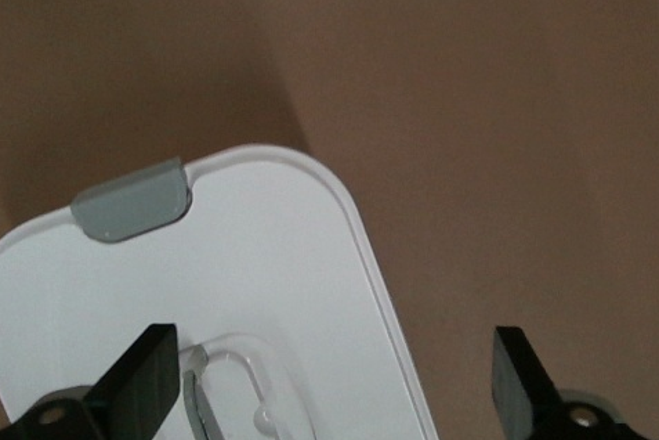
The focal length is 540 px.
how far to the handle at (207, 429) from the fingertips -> about 8.2 inches
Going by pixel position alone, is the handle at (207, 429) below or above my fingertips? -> below
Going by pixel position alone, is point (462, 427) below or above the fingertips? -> below
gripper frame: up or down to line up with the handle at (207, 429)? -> down
